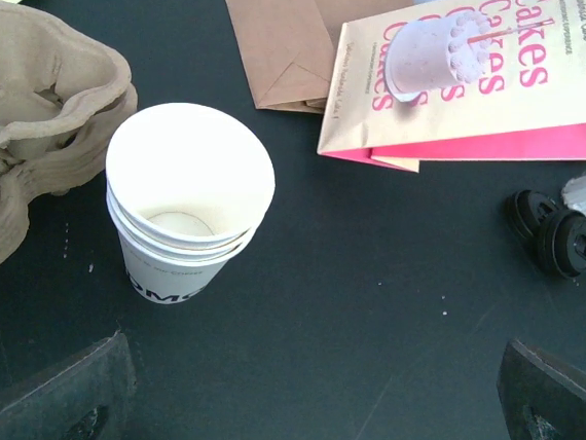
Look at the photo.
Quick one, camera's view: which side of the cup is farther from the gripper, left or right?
left
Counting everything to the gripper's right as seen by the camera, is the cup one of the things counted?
no
